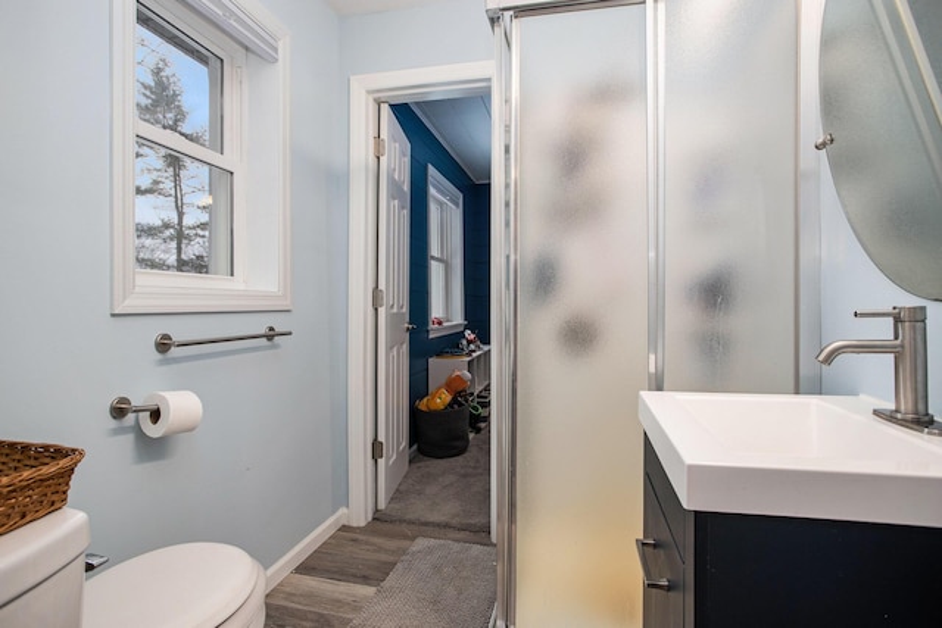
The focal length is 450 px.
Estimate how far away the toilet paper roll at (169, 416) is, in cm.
122.8
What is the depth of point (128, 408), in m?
1.20
